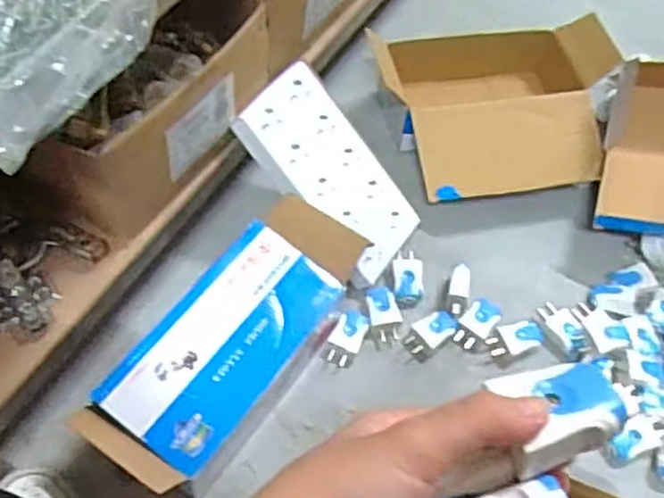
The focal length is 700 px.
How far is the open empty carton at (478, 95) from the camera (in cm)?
81.4
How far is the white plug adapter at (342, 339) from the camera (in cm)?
67.8
